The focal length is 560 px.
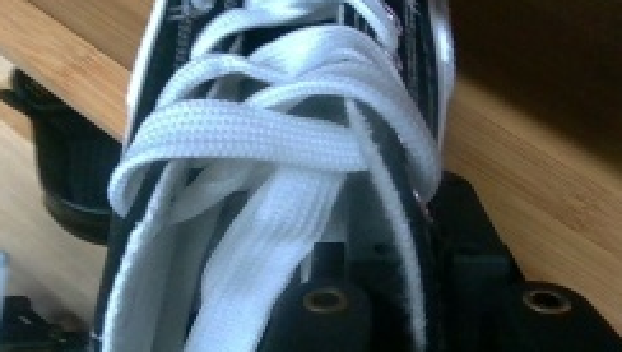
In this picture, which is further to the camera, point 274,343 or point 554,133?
point 554,133

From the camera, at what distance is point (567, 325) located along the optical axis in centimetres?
6.6

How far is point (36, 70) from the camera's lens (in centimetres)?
19.4

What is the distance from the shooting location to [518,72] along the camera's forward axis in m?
0.20

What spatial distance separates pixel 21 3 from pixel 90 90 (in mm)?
48

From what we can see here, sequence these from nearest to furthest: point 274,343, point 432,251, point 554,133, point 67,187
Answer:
point 274,343 → point 432,251 → point 554,133 → point 67,187

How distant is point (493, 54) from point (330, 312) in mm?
161

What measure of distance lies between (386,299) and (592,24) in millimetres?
180

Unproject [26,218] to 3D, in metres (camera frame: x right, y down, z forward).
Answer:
(-0.185, 0.028, 0.375)

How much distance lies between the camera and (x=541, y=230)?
17.2 centimetres

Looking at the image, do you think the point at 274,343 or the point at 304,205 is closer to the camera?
the point at 274,343

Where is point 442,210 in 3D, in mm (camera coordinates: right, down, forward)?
(23, 6, 94)

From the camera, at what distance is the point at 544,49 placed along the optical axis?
205 millimetres

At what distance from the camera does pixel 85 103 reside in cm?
18.8

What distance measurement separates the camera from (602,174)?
181 millimetres

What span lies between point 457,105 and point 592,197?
0.180 ft

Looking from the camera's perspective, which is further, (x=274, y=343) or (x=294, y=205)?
(x=294, y=205)

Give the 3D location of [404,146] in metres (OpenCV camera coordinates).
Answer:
(0.016, -0.005, 0.094)

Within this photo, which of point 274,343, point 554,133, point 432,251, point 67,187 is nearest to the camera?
point 274,343

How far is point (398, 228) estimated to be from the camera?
0.09m

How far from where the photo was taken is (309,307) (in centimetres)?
7.2

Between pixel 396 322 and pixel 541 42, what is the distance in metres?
0.16
